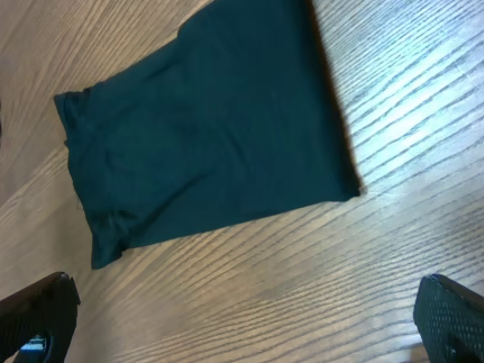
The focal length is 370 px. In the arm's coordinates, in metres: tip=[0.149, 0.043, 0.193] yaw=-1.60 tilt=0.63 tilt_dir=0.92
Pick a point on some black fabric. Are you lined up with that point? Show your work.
Black fabric: at (206, 138)
Going straight down, the gripper lands at: (389, 188)
Error right in the image ≈ -0.163 m
Error up in the image ≈ 0.035 m
Image right, in the arm's axes = (cos(yaw), sin(yaw)) = (cos(-1.60), sin(-1.60)) = (-0.029, -1.000)
Image up, in the arm's axes = (-sin(yaw), cos(yaw)) = (1.000, -0.029)
Move = error right × image right + error up × image up = -0.163 × (-0.029, -1.000) + 0.035 × (1.000, -0.029) = (0.040, 0.162) m
Target = tip + move = (0.149, 0.043) + (0.040, 0.162) = (0.189, 0.205) m
Length of the move = √(0.040² + 0.162²) = 0.167 m
Lined up (within 0.02 m)? 0.167 ≥ 0.02, so no
